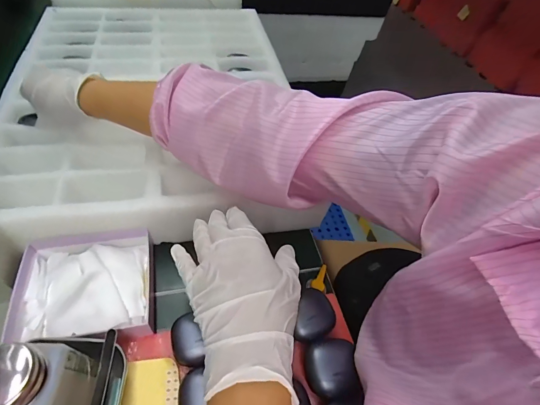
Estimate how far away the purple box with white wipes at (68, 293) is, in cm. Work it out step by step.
Edge pixels: (13, 286), (152, 286)
Actual size ≈ 15.3 cm
Apparent size = 152 - 13 = 139 px
Focal length ≈ 310 px
Depth = focal length × actual size / apparent size = 310 × 15.3 / 139 = 34.1 cm
